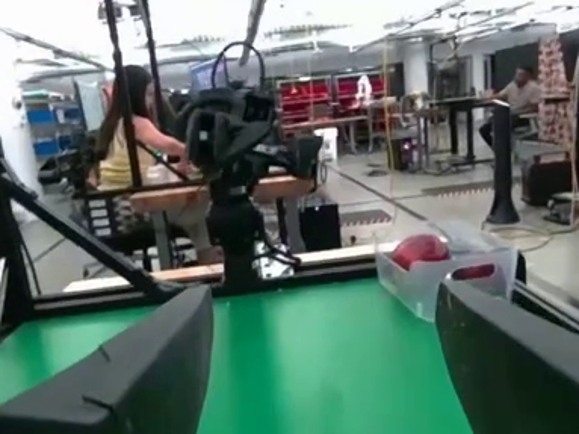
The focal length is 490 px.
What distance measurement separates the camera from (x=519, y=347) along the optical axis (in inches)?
3.00

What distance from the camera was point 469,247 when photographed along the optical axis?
0.747 meters

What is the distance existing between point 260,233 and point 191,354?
2.383 ft

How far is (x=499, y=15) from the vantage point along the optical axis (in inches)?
208.24

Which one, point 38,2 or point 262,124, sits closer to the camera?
point 262,124

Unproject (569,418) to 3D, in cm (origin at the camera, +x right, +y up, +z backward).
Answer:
(3.7, -2.7, -6.6)

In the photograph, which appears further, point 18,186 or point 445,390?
point 18,186

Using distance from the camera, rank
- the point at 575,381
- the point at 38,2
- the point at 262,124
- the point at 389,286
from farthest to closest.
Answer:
the point at 38,2 > the point at 389,286 > the point at 262,124 > the point at 575,381

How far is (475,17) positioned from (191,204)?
4383mm

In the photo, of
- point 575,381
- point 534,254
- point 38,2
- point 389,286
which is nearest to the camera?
point 575,381

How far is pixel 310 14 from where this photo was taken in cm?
510.8

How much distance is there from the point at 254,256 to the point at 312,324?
0.175 meters

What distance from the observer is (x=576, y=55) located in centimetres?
466.9

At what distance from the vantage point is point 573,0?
201.53 inches

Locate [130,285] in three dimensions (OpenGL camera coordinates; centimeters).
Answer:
(-29.2, -12.5, -88.6)

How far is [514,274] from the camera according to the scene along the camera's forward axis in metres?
0.673

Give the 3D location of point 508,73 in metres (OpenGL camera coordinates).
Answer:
(2.259, 1.480, -5.163)

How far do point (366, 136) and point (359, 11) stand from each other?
4.250ft

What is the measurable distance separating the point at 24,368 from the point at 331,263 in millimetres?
517

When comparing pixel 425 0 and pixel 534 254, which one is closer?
pixel 534 254

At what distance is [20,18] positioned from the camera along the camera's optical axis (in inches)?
186.32

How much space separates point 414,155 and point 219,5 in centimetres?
253.6

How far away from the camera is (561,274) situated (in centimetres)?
320.9
